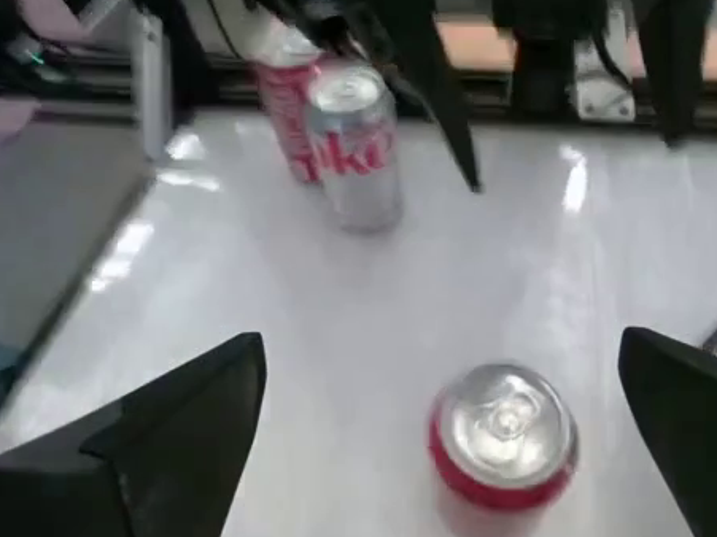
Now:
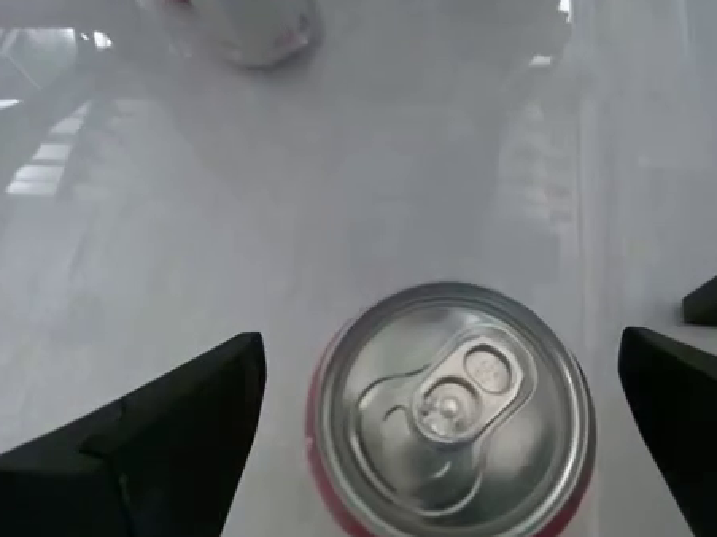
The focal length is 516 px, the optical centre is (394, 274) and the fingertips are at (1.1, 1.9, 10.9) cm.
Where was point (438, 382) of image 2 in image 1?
[500, 410]
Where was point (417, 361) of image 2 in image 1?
[489, 399]
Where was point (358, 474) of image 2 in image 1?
[459, 450]
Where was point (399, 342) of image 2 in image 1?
[481, 390]
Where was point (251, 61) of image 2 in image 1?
[356, 227]
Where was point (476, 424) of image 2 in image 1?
[518, 430]
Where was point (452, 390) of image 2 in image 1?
[507, 414]
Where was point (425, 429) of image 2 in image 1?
[494, 431]
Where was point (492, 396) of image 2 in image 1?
[525, 418]
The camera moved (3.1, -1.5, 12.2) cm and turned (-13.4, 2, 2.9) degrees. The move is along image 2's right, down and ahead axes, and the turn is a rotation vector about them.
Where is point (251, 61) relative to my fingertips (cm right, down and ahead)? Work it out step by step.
Match in image 1: (356, 227)
Lens distortion: small
Without the rotation = (356, 227) rotated by (13.4, -2, -2.9) degrees = (330, 103)
Parallax in x = 330 - 251 = 79 px
Pixels from centre = 330 - 394 = -64 px
Depth = (focal length * move right - pixels from centre * move ahead) / parallax = (516 * 3.1 - (-64) * 12.2) / 79 = (1599.6 - (-780.8)) / 79 = 2380.4 / 79 = 30.1 cm
Right of the camera = (x - centre x) * depth / focal length = (251 - 394) * 30.1 / 516 = -8.3 cm
Down from the camera = (y - centre y) * depth / focal length = (61 - 274) * 30.1 / 516 = -12.4 cm
Offset = (right, down, depth) - fingertips = (-8.3, -12.4, 30.1) - (1.1, 1.9, 10.9) = (-9.4, -14.3, 19.2) cm
Between the fingers? no
